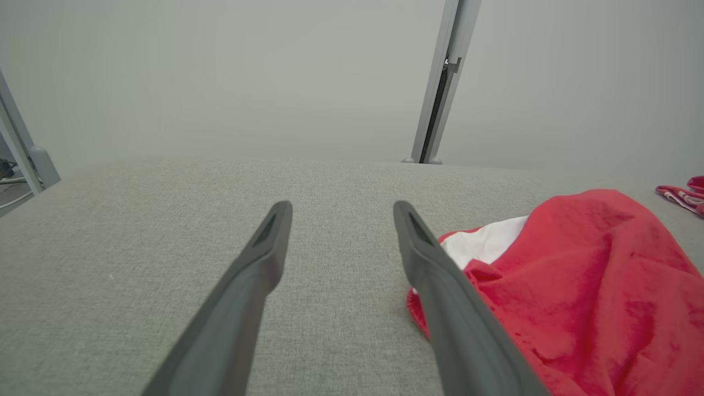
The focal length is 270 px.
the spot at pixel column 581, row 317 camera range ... 7.9 in
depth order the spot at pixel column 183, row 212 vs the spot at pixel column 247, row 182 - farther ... the spot at pixel column 247, row 182
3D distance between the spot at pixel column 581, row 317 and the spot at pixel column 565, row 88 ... 30.5 in
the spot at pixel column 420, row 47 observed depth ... 25.1 in
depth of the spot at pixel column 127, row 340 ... 6.4 in
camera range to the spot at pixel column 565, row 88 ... 27.9 in
